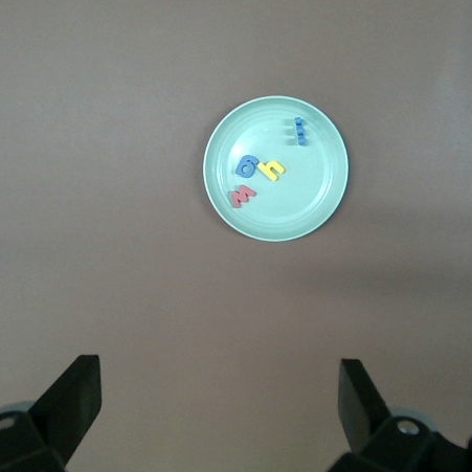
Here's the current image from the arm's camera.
If the end effector should aim straight at the round light blue plastic plate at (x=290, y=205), what in-plane move is needed? Answer: 74 mm right, 53 mm up
If the end effector travels 190 mm straight along where it's pointed, does it stop short of the round light blue plastic plate? Return a boolean. Answer: true
